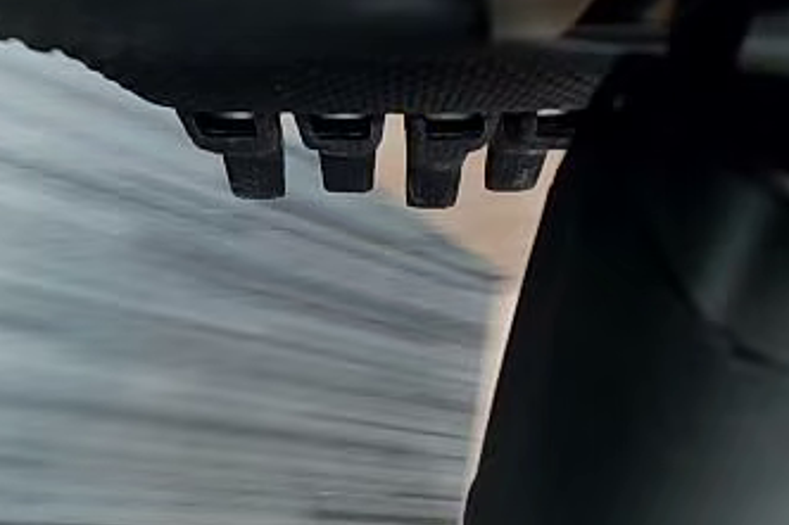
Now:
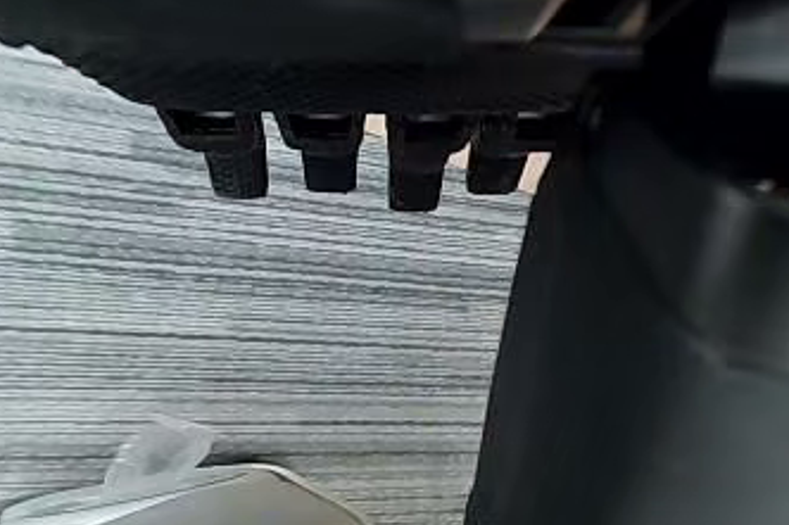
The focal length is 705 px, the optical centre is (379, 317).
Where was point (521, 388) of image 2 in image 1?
on the gripper
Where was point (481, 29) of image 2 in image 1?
on the gripper
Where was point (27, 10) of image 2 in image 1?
on the gripper
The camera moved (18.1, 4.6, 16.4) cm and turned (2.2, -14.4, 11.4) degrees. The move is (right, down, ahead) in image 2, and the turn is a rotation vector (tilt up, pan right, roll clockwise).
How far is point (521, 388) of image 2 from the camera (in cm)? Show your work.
Match in image 1: it moves with the camera, so can't triangulate
Depth ≈ 6.6 cm
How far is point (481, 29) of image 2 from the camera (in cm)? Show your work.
Match in image 1: it moves with the camera, so can't triangulate
Depth ≈ 5.4 cm
